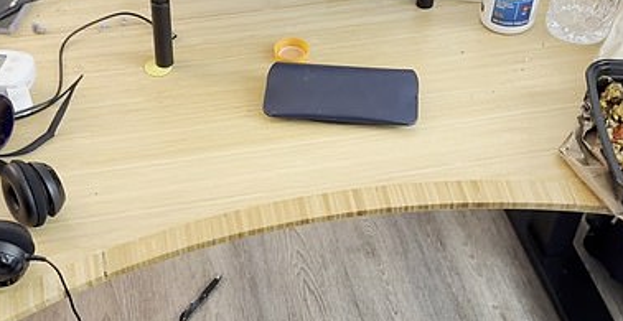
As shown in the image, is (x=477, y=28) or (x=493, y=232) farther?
(x=493, y=232)

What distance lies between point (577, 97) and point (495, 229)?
0.85 meters

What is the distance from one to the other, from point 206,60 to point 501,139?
377 mm

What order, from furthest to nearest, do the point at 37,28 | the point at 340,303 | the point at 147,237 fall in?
the point at 340,303 > the point at 37,28 > the point at 147,237

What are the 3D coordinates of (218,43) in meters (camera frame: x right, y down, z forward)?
(-0.12, -0.15, 1.10)

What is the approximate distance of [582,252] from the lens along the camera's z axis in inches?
71.3

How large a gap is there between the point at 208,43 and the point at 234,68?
0.06 metres

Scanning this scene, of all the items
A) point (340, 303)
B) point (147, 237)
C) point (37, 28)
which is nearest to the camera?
point (147, 237)

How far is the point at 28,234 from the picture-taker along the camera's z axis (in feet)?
2.65

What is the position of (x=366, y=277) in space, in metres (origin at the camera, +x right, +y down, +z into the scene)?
(0.11, 0.24, 1.75)

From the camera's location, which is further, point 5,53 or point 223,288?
point 223,288

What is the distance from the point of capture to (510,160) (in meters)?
0.96

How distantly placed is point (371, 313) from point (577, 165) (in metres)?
0.82

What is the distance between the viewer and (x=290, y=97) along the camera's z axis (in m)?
1.00

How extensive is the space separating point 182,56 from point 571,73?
1.61 ft

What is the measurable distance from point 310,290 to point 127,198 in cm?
88

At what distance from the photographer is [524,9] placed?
3.61ft

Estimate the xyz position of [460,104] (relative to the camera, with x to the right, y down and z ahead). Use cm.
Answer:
(18, -7, 103)

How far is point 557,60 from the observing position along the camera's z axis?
3.61 feet

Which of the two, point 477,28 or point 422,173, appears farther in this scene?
point 477,28

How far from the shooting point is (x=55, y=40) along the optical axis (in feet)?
3.57

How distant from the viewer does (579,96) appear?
1.05 metres

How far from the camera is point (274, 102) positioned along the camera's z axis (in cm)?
100
